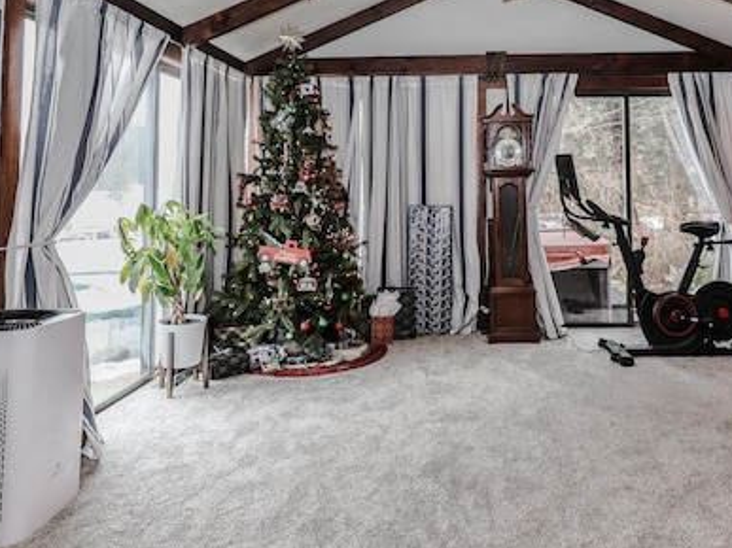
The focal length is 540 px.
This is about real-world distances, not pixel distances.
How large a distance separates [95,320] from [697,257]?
441 cm

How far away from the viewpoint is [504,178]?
4.48 m

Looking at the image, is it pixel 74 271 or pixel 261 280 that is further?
pixel 261 280

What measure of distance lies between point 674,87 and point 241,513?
4.77 metres

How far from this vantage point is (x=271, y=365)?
159 inches

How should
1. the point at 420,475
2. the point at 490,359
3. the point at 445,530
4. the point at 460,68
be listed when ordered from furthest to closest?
1. the point at 460,68
2. the point at 490,359
3. the point at 420,475
4. the point at 445,530

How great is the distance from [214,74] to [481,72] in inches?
93.4

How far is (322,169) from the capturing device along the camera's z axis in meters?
4.17

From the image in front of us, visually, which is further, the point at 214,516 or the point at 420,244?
the point at 420,244

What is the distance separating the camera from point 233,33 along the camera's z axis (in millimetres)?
4282

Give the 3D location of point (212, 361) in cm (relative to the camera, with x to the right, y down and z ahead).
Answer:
(-103, 58, 394)

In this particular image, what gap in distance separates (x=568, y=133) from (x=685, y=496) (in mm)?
3622

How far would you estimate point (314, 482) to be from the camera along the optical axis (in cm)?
249

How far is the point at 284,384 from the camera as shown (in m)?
3.79

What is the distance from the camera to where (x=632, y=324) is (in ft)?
16.3

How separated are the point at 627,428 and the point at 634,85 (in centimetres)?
338

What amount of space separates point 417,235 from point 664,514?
3176 mm

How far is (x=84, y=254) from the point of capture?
351 centimetres

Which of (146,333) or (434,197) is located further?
(434,197)

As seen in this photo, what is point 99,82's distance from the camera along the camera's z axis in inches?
115

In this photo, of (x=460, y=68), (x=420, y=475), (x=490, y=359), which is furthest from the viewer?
(x=460, y=68)

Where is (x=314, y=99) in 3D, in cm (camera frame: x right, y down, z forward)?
(-38, -137, 413)

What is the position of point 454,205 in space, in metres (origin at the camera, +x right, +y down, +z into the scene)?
(0.85, -0.66, 4.94)
